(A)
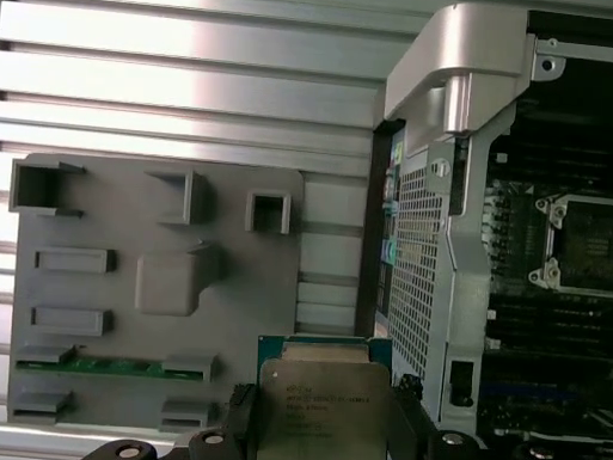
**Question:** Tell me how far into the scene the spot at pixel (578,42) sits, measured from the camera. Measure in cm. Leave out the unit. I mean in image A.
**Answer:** 21.0

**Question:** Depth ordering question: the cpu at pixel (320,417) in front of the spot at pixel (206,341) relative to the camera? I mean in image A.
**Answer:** yep

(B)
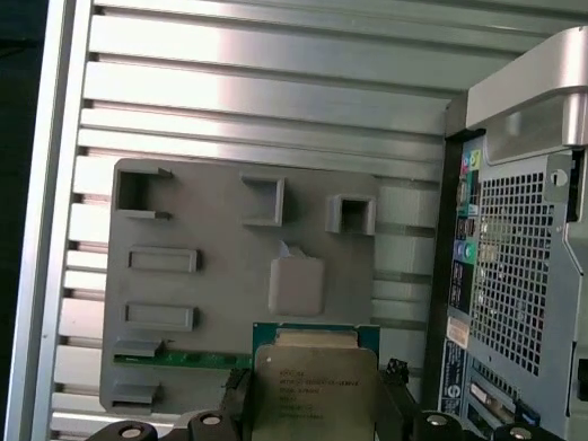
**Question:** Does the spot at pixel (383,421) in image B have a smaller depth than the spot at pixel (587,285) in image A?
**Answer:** yep

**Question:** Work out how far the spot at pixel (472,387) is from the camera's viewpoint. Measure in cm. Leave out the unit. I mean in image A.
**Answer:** 21.2

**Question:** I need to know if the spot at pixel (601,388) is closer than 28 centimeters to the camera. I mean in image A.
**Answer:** nope

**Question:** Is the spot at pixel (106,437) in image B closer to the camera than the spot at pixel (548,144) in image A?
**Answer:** yep

